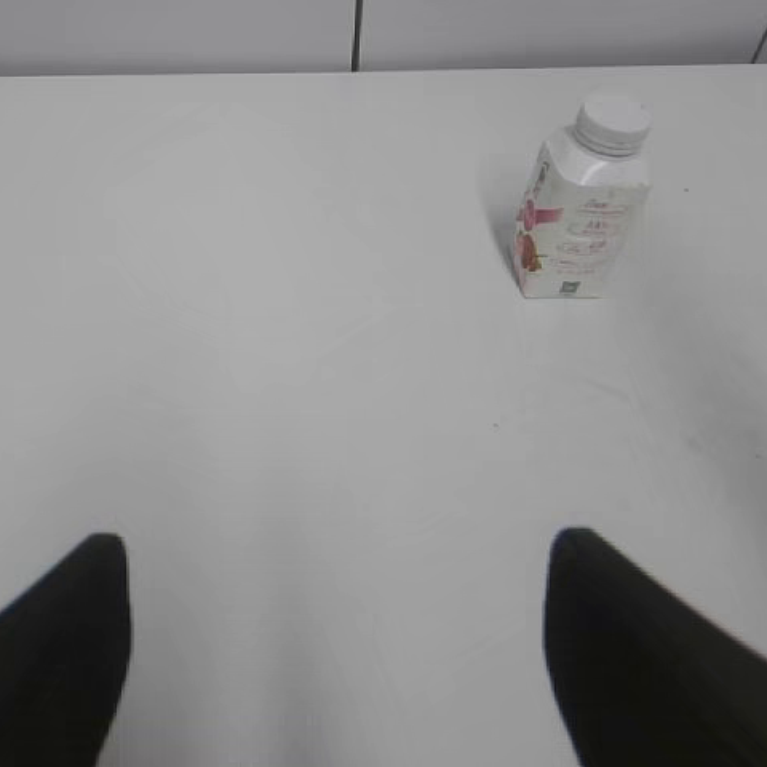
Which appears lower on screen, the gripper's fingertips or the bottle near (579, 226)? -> The gripper's fingertips are lower in the image.
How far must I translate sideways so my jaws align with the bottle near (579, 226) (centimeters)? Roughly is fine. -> I need to move sideways to line up with the bottle near (579, 226), and the move is 15 centimeters right.
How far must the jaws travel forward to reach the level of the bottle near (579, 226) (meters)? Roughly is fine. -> The bottle near (579, 226) lies ahead of the gripper tips, along the gripper axis, by 0.36 meters.
